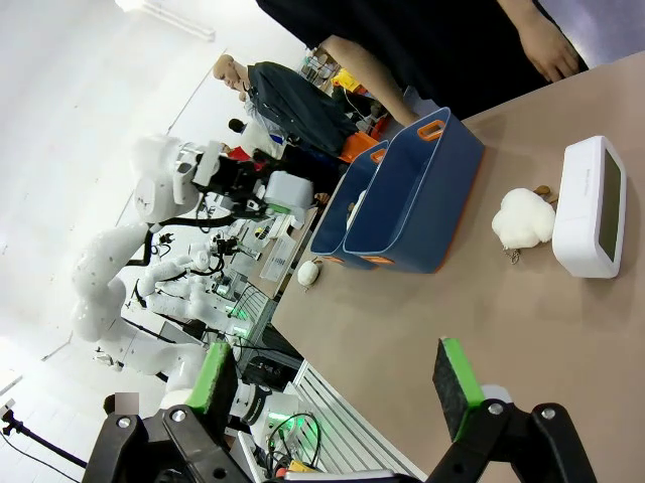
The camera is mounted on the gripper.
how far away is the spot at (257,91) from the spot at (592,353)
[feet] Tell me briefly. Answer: Around 7.0 ft, point to point.
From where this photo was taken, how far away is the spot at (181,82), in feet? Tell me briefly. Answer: Approximately 14.2 ft.
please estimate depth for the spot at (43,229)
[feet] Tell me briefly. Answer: 12.3 ft, roughly.
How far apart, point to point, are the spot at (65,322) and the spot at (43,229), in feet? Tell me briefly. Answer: Approximately 4.1 ft.
